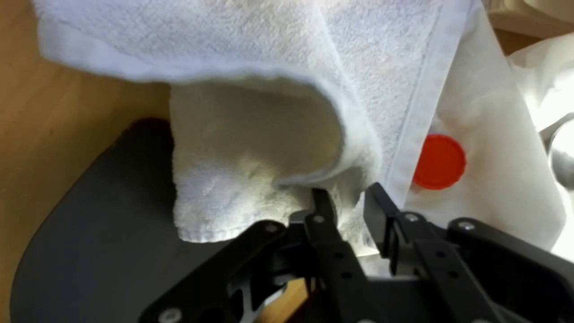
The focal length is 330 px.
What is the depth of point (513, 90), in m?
0.16
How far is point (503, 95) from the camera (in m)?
0.16
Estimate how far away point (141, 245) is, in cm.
16.5
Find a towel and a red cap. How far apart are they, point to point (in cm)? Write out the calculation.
Towel: at (269, 45), depth ≈ 13.5 cm
Red cap: at (439, 162), depth ≈ 18.5 cm
Difference in the image plane ≈ 10.4 cm
Depth difference = 18.5 - 13.5 = 5.0 cm
Straight-line distance = √(difference in the image plane² + depth difference²) = √(10.4² + 5.0²) = 11.5 cm
